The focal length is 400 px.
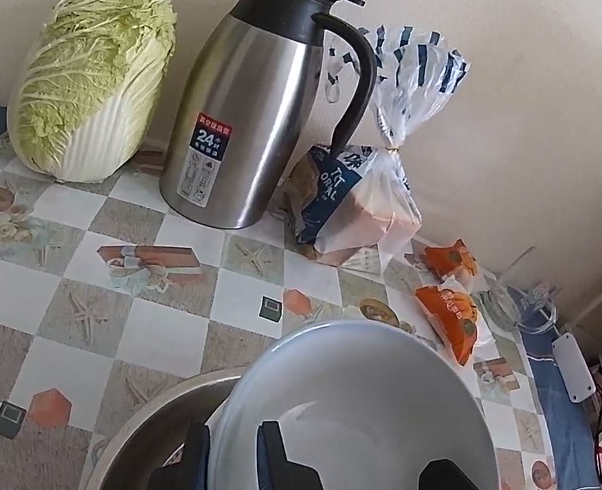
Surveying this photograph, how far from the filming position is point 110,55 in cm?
27.6

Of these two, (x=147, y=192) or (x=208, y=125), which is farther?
(x=147, y=192)

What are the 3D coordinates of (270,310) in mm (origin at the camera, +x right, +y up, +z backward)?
(-28, -60, -361)

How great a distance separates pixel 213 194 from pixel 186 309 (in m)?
0.127

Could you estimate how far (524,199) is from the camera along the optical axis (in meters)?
0.568

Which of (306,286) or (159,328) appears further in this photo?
(306,286)

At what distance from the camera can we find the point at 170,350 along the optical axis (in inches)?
11.32

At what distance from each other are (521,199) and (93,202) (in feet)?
1.967

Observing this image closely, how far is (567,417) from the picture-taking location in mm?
488

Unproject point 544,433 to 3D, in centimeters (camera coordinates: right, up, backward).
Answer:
(35.1, -23.0, -43.1)

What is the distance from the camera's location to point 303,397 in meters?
0.138

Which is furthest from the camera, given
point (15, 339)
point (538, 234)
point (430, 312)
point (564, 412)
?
point (538, 234)

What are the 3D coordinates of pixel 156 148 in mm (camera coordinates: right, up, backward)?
(-179, 131, -480)

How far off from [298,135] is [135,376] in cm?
27.6

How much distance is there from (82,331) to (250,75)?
257 millimetres

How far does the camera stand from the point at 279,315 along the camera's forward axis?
362 mm

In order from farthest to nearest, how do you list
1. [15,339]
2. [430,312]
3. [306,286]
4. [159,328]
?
[430,312], [306,286], [159,328], [15,339]

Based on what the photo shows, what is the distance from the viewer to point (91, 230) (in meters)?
0.338

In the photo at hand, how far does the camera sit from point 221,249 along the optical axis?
394 millimetres

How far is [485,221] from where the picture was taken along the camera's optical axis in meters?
0.599

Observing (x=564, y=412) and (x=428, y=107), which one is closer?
(x=428, y=107)

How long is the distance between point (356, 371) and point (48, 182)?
37.6 centimetres

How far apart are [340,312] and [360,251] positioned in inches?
2.88
